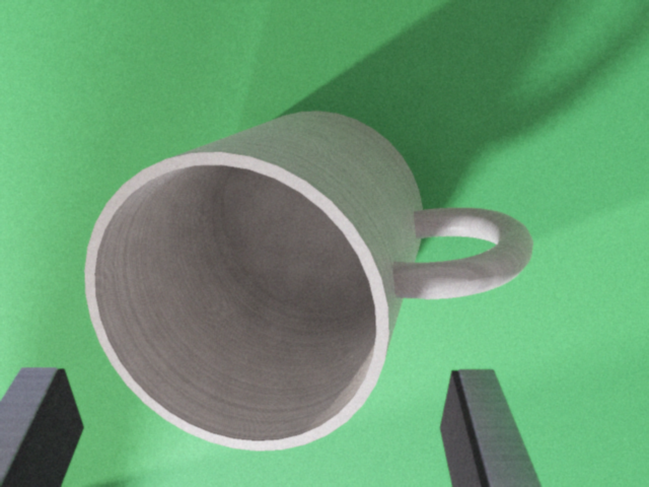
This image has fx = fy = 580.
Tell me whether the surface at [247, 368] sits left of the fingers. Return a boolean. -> true
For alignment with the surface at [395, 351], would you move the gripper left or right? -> right
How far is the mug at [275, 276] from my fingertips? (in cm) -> 13.0
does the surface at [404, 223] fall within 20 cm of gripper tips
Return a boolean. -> true
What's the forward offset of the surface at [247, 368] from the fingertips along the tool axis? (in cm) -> 6.1
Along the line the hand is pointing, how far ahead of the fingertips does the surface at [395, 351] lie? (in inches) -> 3.9
